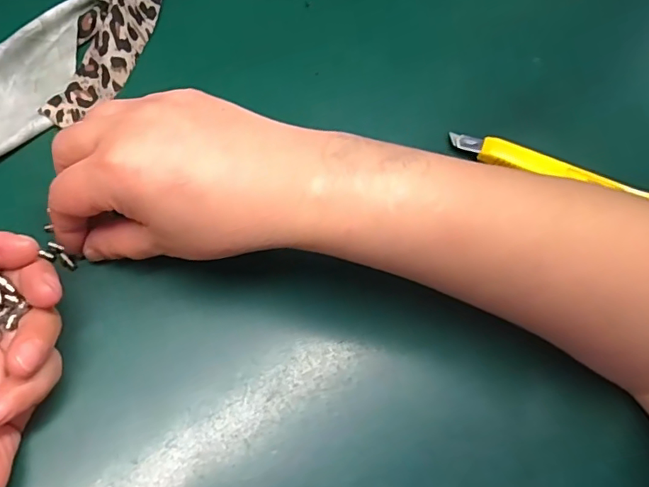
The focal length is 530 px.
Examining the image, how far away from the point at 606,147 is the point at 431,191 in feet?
2.649

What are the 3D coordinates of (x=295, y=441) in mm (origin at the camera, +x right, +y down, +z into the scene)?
(-16, 85, 246)

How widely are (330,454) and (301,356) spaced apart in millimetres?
42

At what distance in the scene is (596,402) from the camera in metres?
0.275

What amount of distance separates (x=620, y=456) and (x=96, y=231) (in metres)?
0.252

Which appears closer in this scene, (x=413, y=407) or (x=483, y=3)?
(x=413, y=407)

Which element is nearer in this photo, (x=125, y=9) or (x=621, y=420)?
(x=621, y=420)

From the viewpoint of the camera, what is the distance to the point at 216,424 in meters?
0.241

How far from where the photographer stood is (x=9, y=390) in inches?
7.58

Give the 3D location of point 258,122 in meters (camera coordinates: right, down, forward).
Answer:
(-0.030, -0.053, 0.225)

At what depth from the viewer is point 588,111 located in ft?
3.011

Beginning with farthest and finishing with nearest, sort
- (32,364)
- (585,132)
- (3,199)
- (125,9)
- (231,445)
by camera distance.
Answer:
(585,132), (125,9), (3,199), (231,445), (32,364)

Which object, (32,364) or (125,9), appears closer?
(32,364)

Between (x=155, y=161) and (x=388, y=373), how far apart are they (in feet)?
0.479

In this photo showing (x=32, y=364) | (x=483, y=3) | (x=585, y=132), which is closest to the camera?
(x=32, y=364)

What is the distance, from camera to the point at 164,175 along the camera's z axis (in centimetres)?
19.9

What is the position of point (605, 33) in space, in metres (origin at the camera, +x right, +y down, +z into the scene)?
(0.382, -0.299, 0.796)

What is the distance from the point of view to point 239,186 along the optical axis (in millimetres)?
204

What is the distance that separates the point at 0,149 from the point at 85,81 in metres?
0.070

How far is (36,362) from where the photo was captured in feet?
0.636

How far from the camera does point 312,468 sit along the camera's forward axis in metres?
0.243

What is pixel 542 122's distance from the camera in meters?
0.971

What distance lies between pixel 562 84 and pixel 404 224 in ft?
2.682
